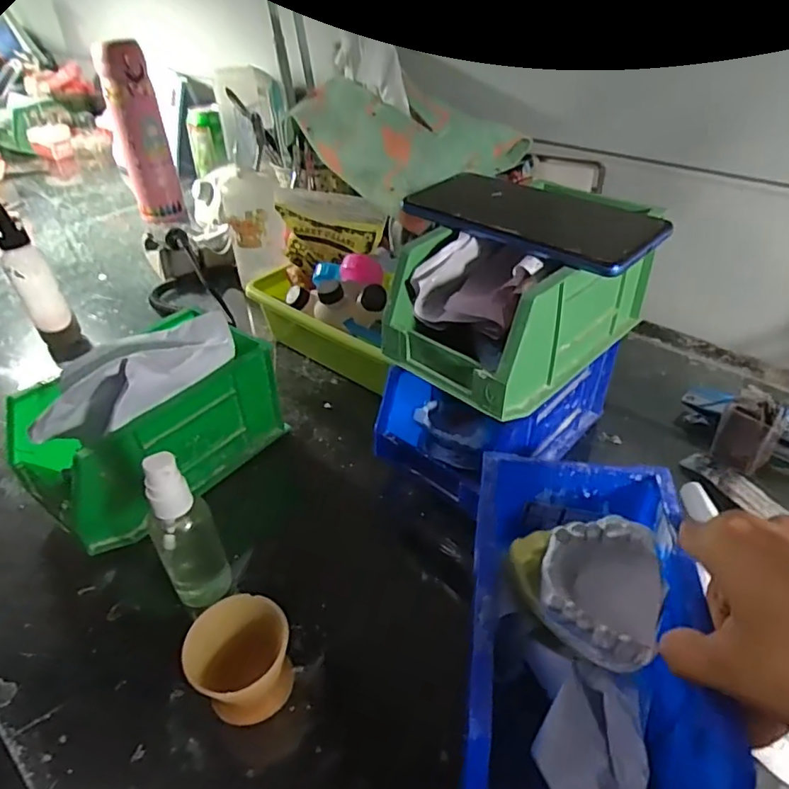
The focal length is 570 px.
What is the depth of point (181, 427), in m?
0.37
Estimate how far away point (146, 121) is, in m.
0.74
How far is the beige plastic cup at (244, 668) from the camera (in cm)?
30.1
